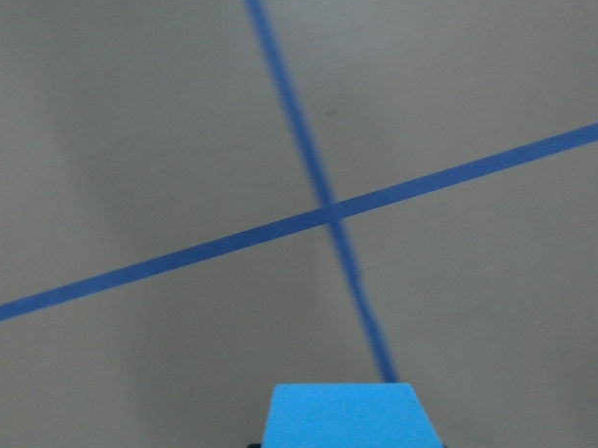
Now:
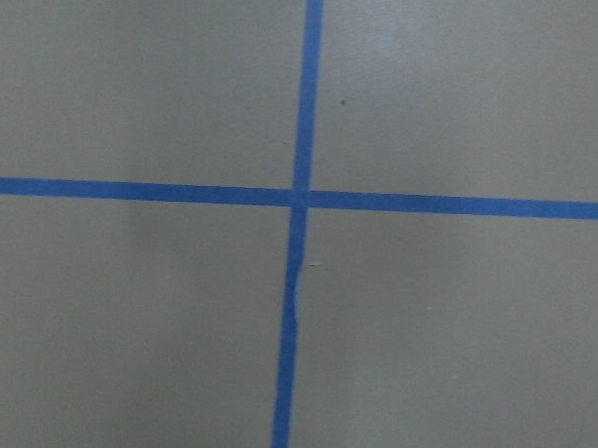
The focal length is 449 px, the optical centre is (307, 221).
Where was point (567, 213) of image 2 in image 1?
[542, 148]
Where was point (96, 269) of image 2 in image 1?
[128, 357]
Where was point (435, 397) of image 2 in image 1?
[476, 361]
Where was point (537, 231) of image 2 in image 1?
[519, 175]
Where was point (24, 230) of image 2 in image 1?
[50, 346]
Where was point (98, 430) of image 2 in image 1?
out of view
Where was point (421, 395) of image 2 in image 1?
[462, 364]
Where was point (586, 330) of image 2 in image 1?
[596, 250]
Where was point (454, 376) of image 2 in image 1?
[486, 336]
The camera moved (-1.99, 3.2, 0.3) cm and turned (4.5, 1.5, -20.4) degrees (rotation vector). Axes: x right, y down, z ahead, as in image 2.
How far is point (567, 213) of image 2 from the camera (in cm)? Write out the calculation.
Match in image 1: (542, 148)
Lens distortion: small
Without the rotation = (542, 148) rotated by (-4.5, -1.5, 20.4) degrees = (531, 267)
Disparity in y = 267 - 213 = 54 px
Pixels from centre = 267 - 221 = 46 px
Depth = (focal length · move down - pixels from centre · move ahead) / disparity = (449 · 3.2 - 46 · 0.3) / 54 = (1436.8 - 13.8) / 54 = 1423 / 54 = 26.4 cm
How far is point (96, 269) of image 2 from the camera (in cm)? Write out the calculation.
Match in image 1: (128, 357)
Lens distortion: small
Without the rotation = (128, 357) rotated by (-4.5, -1.5, 20.4) degrees = (66, 321)
Disparity in y = 321 - 269 = 52 px
Pixels from centre = 321 - 221 = 100 px
Depth = (focal length · move down - pixels from centre · move ahead) / disparity = (449 · 3.2 - 100 · 0.3) / 52 = (1436.8 - 30) / 52 = 1406.8 / 52 = 27.1 cm
